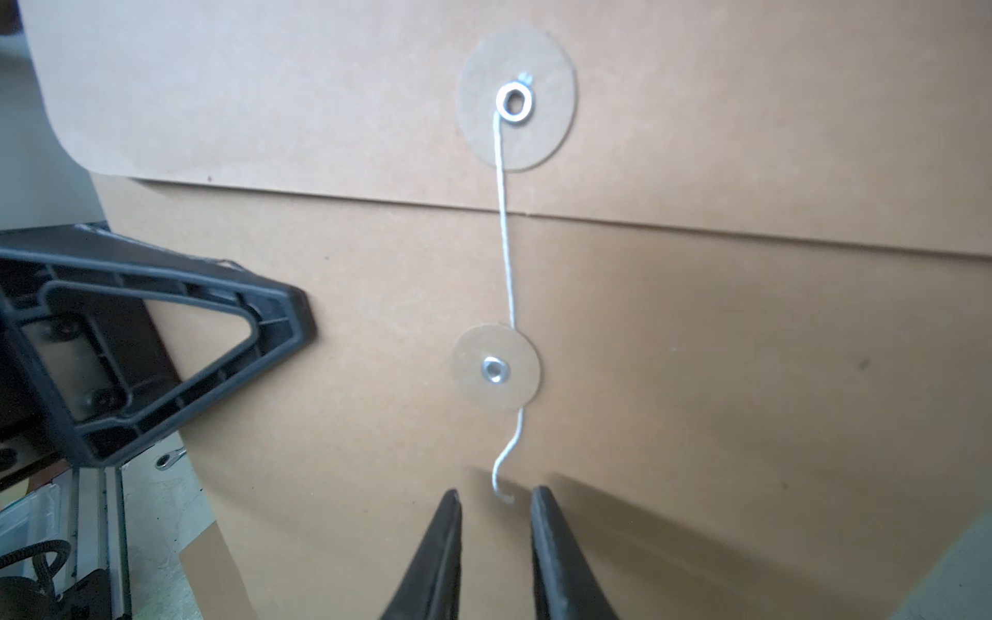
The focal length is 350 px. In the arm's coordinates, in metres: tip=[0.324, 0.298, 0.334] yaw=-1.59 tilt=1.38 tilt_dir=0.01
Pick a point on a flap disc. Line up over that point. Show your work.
Flap disc: at (517, 101)
Spot straight below the gripper: (501, 529)
Error right in the picture ≈ 0.013 m
Error up in the picture ≈ 0.030 m
Picture right, in the arm's axes = (cos(yaw), sin(yaw)) = (cos(-1.59), sin(-1.59)) = (-0.019, -1.000)
Picture up, in the arm's axes = (-sin(yaw), cos(yaw)) = (1.000, -0.019)
Move = error right × picture right + error up × picture up = 0.013 × (-0.019, -1.000) + 0.030 × (1.000, -0.019) = (0.030, -0.014) m
Target = tip + move = (0.324, 0.298) + (0.030, -0.014) = (0.354, 0.284) m
Distance to move = √(0.030² + (-0.014)²) = 0.033 m
Lined up already (within 0.02 m)? 0.033 ≥ 0.02, so no
